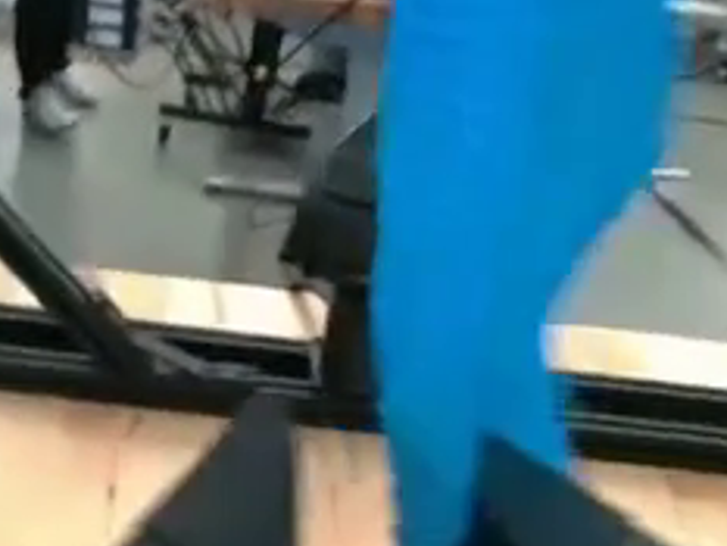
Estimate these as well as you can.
Measured from the camera, the farther of the spot at (135,35) and the spot at (104,204) is the spot at (104,204).
Measured from the camera, the spot at (528,20) is eight centimetres away.
In camera coordinates, the spot at (507,29) has a depth of eight centimetres.
